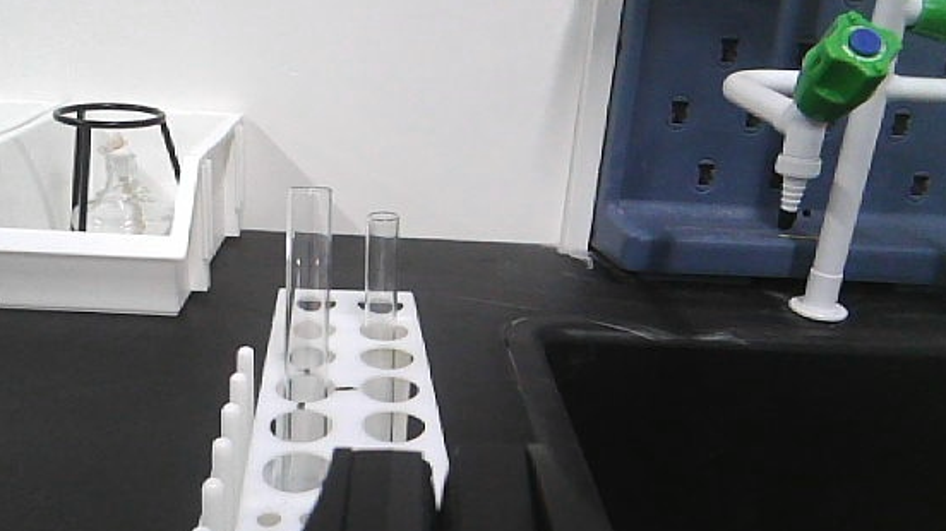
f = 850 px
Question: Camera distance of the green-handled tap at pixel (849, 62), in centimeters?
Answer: 44.0

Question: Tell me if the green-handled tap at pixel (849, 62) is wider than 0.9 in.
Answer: yes

